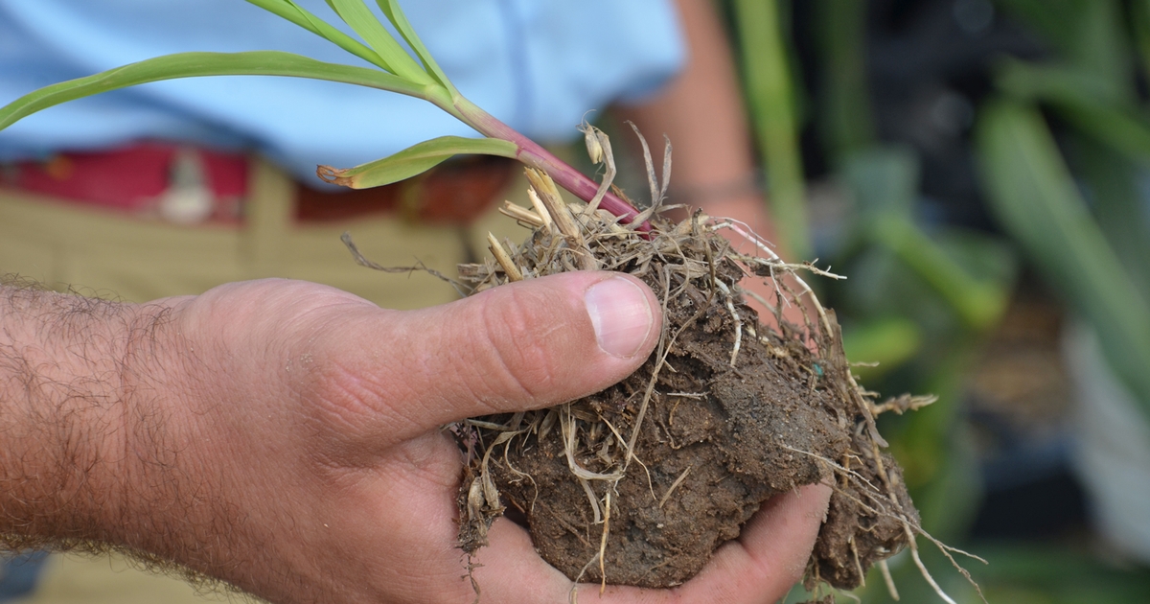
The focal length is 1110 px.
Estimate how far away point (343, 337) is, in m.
0.213
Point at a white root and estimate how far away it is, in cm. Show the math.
Position in the image: (735, 317)
Edges: (724, 283), (734, 364)
Span in the image = sqrt((734 - 724)^2 + (364 - 283)^2) = 82 px
Physical span ≈ 1.7 cm
Distance = focal length * physical span / span in the image = 1110 * 1.7 / 82 = 23.0 cm
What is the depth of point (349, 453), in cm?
22.0
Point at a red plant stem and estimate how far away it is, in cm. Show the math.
Position in the image: (546, 162)
Edges: (456, 103), (650, 229)
Span in the image = sqrt((650 - 456)^2 + (229 - 103)^2) = 231 px
Physical span ≈ 4.9 cm
Distance = focal length * physical span / span in the image = 1110 * 4.9 / 231 = 23.5 cm
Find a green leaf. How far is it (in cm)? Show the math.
Position in the image: (415, 161)
Edges: (321, 177), (517, 145)
Span in the image = sqrt((517 - 321)^2 + (177 - 145)^2) = 199 px
Physical span ≈ 4.1 cm
Distance = focal length * physical span / span in the image = 1110 * 4.1 / 199 = 22.9 cm
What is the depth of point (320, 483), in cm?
22.5
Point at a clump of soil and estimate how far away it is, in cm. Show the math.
Position in the image: (684, 418)
Edges: (464, 280), (905, 490)
Span in the image = sqrt((905 - 464)^2 + (490 - 280)^2) = 488 px
Physical span ≈ 10.5 cm
Distance = focal length * physical span / span in the image = 1110 * 10.5 / 488 = 23.9 cm
